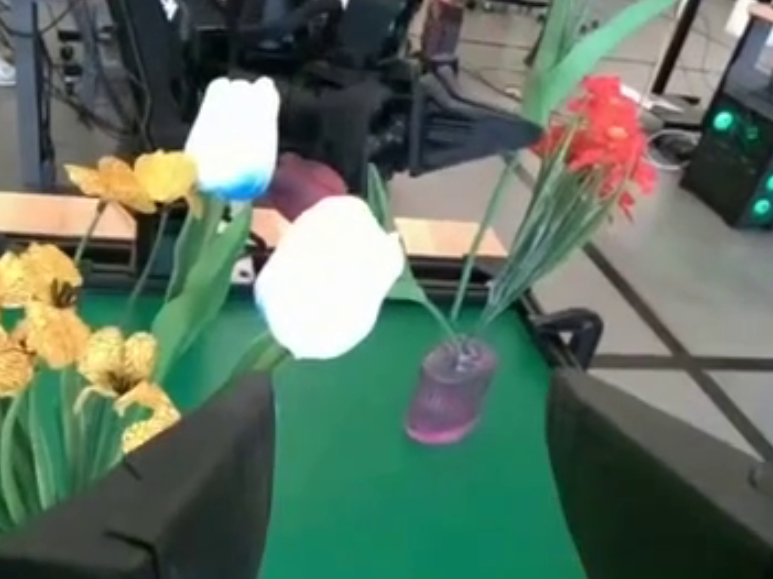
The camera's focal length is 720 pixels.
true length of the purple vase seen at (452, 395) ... 8.9 centimeters
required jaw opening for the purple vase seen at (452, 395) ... 5.3 centimeters
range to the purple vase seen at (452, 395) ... 54.4 centimeters
